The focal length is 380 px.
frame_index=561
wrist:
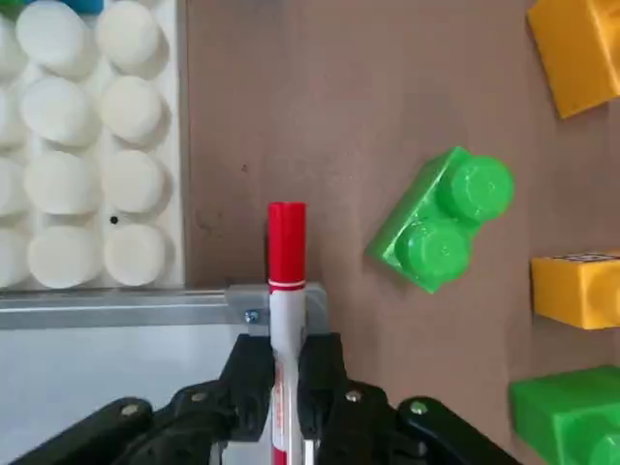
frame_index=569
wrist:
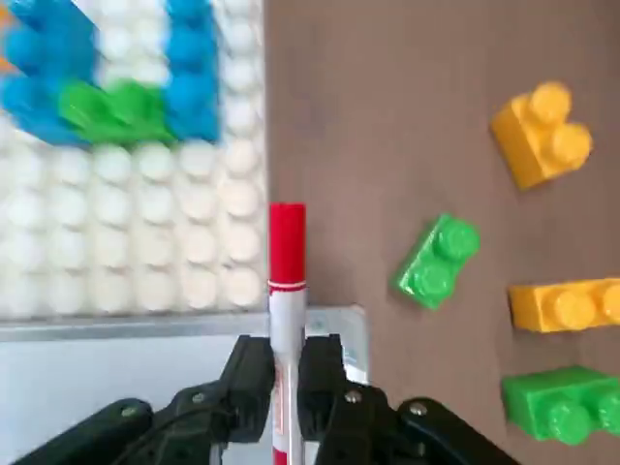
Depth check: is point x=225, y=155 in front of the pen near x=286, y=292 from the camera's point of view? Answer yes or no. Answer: No
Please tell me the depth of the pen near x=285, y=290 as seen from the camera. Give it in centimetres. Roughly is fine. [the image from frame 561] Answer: 13
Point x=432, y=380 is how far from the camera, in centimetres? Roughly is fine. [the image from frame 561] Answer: 21
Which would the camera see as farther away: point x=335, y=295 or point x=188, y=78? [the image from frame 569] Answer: point x=335, y=295
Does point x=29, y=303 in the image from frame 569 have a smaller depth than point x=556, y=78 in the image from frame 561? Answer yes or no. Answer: No
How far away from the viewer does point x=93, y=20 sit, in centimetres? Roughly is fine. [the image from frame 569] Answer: 29
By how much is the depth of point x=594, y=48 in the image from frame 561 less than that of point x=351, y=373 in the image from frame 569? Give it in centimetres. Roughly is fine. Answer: 8
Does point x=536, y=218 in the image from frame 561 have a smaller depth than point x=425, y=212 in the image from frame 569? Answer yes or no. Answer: Yes
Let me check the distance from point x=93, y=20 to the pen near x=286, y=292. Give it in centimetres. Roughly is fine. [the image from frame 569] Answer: 30
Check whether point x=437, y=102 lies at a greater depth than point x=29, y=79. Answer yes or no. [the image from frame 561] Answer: Yes
